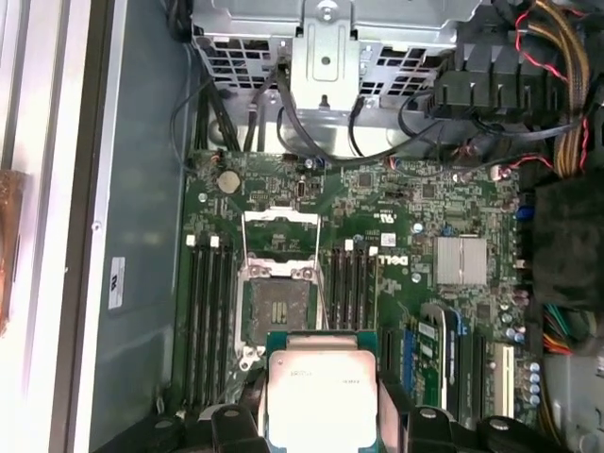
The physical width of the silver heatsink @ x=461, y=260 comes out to 1.8 inches.
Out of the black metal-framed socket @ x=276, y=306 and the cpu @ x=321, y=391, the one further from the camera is the black metal-framed socket.
